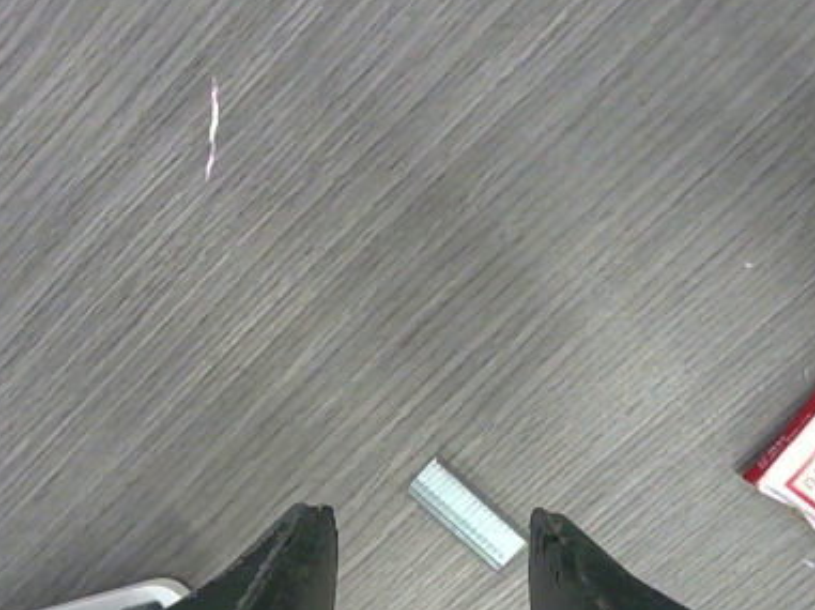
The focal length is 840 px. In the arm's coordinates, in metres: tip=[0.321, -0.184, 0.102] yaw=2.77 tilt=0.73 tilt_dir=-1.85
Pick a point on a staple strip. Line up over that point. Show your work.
Staple strip: pixel (467, 514)
Where the gripper would land: (454, 441)
Error right in the image ≈ 0.004 m
Error up in the image ≈ -0.021 m
Image right, in the arm's axes = (cos(yaw), sin(yaw)) = (cos(2.77), sin(2.77)) = (-0.932, 0.363)
Image up, in the arm's axes = (-sin(yaw), cos(yaw)) = (-0.363, -0.932)
Move = error right × image right + error up × image up = 0.004 × (-0.932, 0.363) + (-0.021) × (-0.363, -0.932) = (0.004, 0.021) m
Goal = tip + move = (0.321, -0.184) + (0.004, 0.021) = (0.325, -0.163) m
Distance to move = √(0.004² + 0.021²) = 0.021 m
Lined up before the move (within 0.02 m)? 0.021 ≥ 0.02, so no
